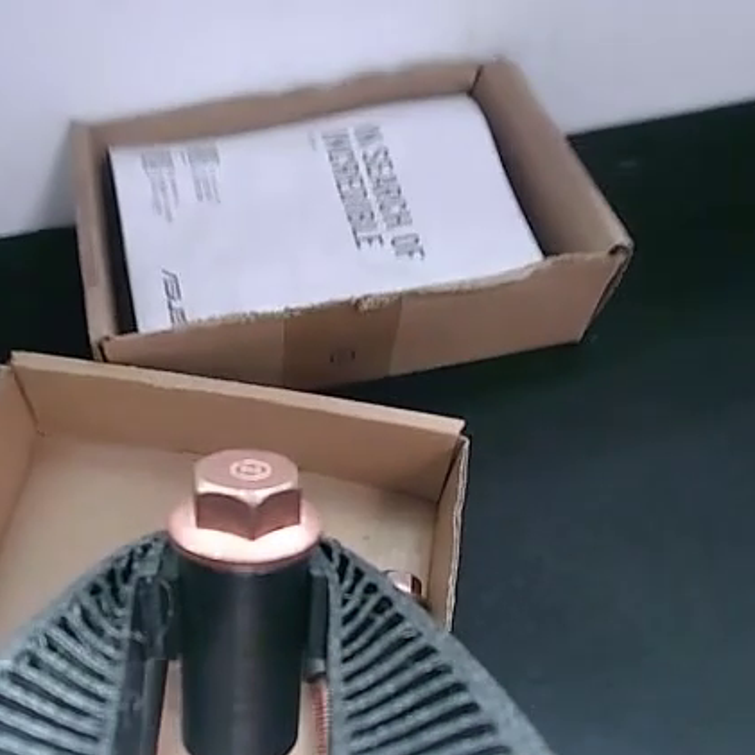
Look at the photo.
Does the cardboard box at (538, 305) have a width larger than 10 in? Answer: Nope
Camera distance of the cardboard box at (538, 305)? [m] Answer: Estimated at 0.298 m.
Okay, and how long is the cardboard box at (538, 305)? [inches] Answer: Estimated 7.4 in.
